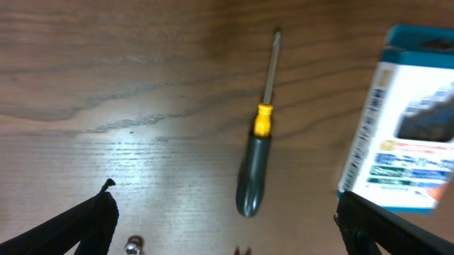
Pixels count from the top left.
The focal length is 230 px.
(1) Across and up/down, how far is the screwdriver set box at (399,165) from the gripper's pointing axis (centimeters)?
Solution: It's 13.6 cm to the right and 3.1 cm down.
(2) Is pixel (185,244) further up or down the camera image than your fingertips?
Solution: Pixel (185,244) is further down in the camera image.
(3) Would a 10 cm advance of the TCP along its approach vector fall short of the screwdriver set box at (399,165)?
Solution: No.
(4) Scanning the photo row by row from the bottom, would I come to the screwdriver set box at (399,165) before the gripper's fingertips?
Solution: No.
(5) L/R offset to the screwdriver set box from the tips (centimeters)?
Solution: From here, 13.6 cm to the right.
